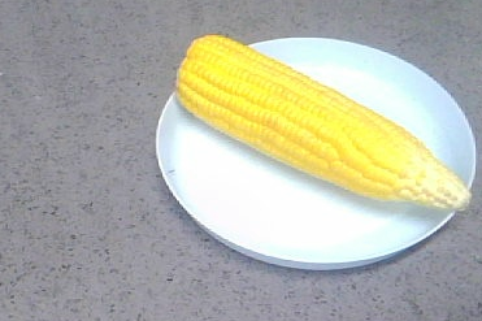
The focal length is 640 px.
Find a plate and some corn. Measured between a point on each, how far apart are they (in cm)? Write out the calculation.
Plate: at (273, 212), depth ≈ 36.3 cm
Corn: at (252, 98), depth ≈ 36.2 cm
Gap in the image plane ≈ 6.6 cm
Depth gap = 36.3 − 36.2 = 0.1 cm
Total distance = √(gap in the image plane² + depth gap²) = √(6.6² + 0.1²) = 6.6 cm
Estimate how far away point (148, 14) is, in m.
0.487
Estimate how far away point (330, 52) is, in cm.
42.5
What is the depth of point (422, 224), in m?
0.350
